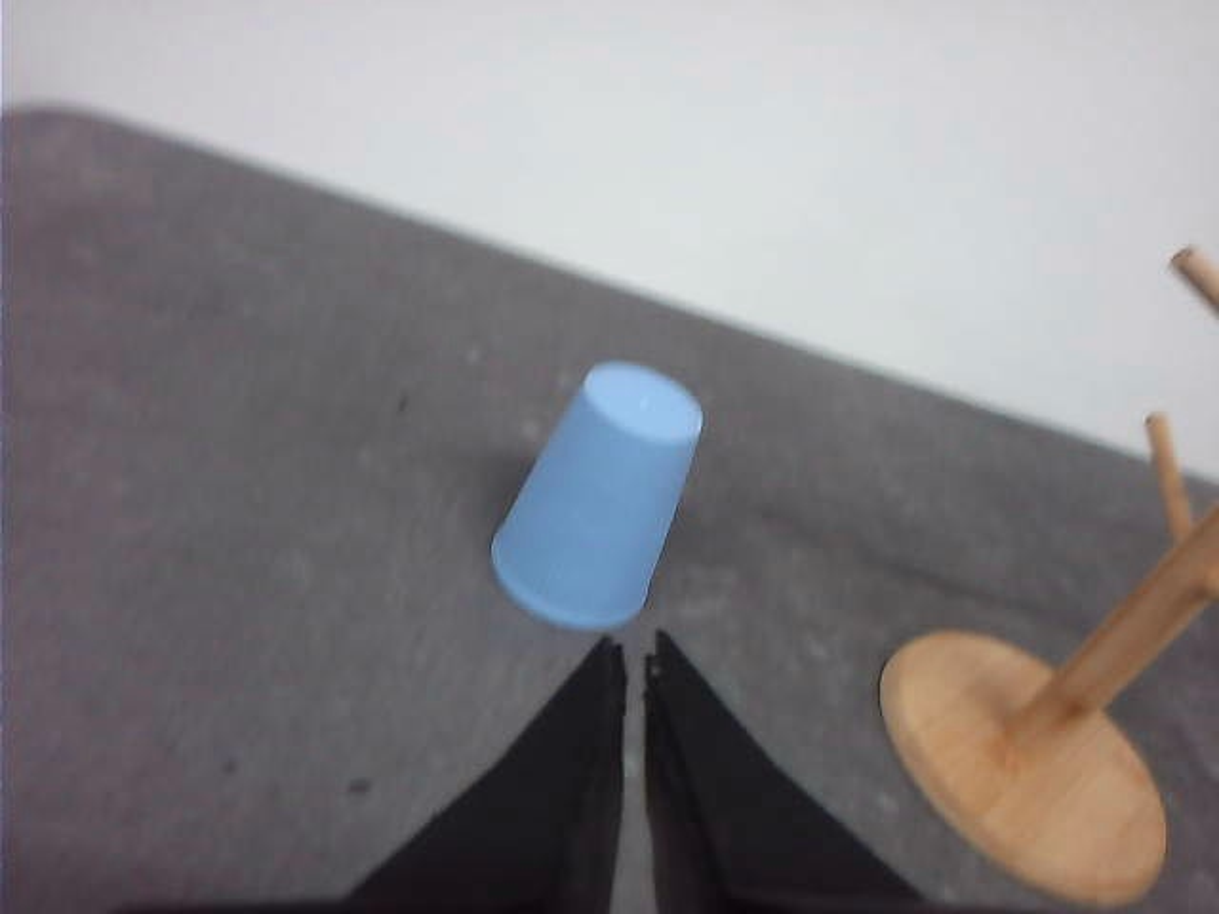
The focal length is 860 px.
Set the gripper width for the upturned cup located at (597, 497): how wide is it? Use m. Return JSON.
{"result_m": 0.071}
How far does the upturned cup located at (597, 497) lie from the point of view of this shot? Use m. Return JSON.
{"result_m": 0.384}
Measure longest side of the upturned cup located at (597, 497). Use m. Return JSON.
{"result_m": 0.129}
